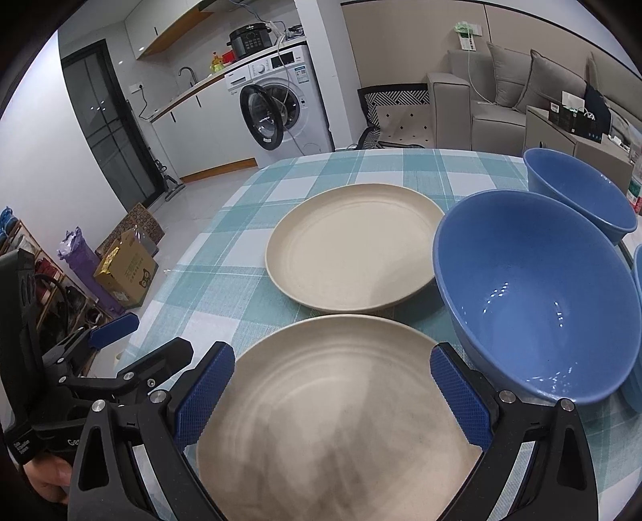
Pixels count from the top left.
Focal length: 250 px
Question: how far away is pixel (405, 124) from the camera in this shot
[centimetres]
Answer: 162.8

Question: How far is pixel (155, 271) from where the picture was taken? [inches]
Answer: 47.0

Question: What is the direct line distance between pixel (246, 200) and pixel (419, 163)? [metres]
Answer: 0.323

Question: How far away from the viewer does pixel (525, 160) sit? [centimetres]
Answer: 18.7

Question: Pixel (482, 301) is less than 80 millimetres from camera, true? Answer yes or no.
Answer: no

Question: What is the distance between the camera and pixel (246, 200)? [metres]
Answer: 0.425

